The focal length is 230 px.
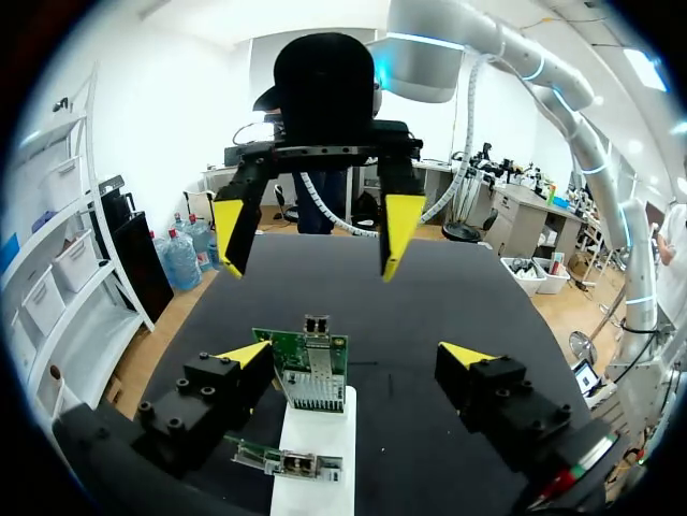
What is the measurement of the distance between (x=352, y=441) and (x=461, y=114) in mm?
3138

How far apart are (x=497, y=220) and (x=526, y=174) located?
115.7 centimetres

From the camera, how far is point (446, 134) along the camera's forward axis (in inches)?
90.67

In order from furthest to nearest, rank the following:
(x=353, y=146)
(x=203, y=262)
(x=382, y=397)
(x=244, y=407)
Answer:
(x=203, y=262) → (x=382, y=397) → (x=353, y=146) → (x=244, y=407)

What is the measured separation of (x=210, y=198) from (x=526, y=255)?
9.129 feet

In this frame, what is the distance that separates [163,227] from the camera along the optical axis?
1570 millimetres

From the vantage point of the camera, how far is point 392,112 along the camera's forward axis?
2.22 metres

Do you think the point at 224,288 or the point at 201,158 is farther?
the point at 201,158

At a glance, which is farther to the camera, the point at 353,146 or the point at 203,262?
the point at 203,262

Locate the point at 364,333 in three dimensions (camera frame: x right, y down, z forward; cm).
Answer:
(1.6, 10.7, 32.8)

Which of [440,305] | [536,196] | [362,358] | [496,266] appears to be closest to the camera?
[362,358]

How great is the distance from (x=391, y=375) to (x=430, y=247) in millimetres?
378

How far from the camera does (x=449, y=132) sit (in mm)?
2282

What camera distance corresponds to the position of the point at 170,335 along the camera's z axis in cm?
103.9

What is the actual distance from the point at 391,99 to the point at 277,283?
2678 mm

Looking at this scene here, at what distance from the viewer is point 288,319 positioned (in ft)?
1.13

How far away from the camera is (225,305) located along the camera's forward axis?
355mm

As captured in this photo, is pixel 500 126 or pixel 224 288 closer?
pixel 224 288

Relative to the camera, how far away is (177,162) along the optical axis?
1603 mm

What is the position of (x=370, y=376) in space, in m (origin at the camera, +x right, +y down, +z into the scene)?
(0.022, 0.147, 0.266)

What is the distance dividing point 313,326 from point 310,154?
0.12 metres

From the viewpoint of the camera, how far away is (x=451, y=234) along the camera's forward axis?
153.4 centimetres

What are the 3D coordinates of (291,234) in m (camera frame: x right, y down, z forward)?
(-0.169, -0.075, 0.590)
